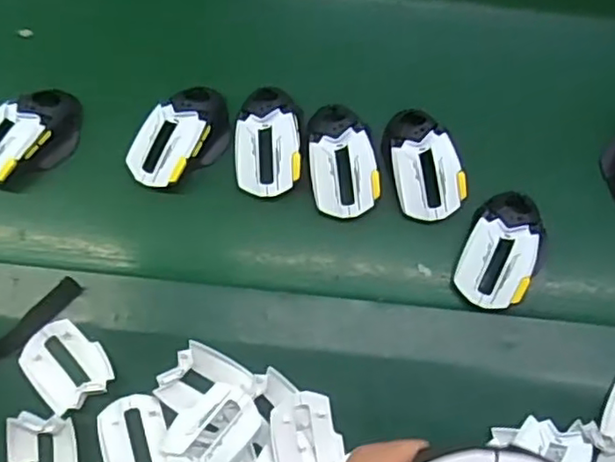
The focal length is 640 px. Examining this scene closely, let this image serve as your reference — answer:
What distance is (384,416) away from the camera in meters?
0.547

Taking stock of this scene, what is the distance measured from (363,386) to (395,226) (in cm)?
15.7

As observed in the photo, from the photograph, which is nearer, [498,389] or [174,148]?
[498,389]

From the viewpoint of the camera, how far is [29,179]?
2.067 feet

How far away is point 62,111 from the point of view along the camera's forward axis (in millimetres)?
633

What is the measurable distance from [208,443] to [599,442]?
32.6cm

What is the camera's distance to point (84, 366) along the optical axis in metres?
0.568

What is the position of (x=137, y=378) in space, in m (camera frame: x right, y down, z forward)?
(-0.147, 0.127, 0.560)

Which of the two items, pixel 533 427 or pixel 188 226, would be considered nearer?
pixel 533 427

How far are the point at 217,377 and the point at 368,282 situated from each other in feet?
0.532

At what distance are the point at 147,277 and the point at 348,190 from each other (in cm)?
20.8

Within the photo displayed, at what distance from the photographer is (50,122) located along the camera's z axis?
2.040 ft

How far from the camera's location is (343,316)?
582 mm

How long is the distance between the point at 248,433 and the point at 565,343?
0.958ft

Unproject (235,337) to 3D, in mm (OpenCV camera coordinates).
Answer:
(-63, 93, 565)

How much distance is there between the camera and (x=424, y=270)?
60.7 centimetres

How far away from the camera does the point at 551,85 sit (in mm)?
665

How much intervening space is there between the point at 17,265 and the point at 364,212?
1.077ft

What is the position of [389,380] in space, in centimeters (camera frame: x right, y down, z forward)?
(6.9, 12.6, 54.3)

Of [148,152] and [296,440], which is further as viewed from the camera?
[148,152]

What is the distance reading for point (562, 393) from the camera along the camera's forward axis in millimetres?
549
